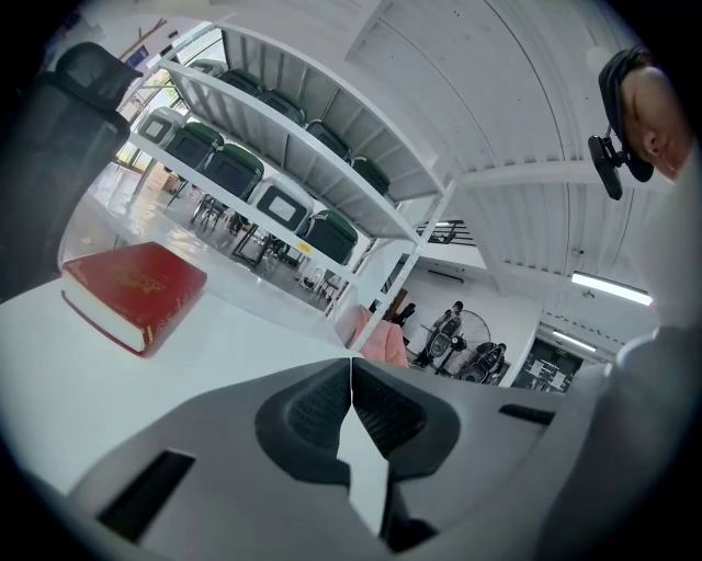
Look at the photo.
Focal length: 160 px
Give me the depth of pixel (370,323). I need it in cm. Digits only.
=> 104.6
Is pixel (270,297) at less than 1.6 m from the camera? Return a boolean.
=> True
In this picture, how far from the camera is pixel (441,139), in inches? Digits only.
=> 60.2
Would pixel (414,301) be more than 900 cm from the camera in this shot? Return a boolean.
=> False
